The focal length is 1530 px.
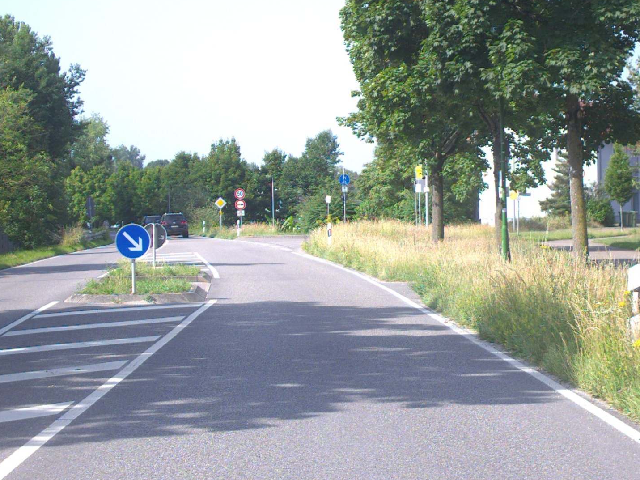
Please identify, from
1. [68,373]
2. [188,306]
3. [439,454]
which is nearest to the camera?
[439,454]

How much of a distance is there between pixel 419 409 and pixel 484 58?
1497 cm

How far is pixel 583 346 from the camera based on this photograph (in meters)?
14.6

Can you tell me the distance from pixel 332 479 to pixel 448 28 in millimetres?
18115

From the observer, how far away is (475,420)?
38.1 ft

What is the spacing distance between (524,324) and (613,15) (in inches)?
361

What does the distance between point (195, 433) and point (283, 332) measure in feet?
30.3

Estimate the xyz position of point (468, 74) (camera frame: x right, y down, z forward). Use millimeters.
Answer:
(2581, -2856, 26533)

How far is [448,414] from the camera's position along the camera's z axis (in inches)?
475

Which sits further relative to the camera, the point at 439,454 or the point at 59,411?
the point at 59,411

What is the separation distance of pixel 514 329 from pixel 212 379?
4290mm

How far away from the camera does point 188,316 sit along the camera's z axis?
900 inches

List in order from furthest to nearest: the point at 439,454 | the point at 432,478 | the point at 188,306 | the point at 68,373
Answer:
1. the point at 188,306
2. the point at 68,373
3. the point at 439,454
4. the point at 432,478

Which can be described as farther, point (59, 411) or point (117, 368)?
point (117, 368)

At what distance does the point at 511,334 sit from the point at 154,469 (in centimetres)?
865

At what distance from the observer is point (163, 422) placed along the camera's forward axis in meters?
11.5

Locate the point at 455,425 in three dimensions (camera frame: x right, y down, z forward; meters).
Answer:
(1.00, 1.36, 11.37)

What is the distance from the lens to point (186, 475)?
920cm

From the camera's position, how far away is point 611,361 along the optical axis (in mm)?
12774

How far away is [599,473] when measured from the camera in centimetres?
926

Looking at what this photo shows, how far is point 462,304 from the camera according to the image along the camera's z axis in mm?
23205

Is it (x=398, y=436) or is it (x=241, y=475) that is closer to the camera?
(x=241, y=475)

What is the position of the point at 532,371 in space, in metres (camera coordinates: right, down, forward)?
(2.14, 1.32, 15.38)
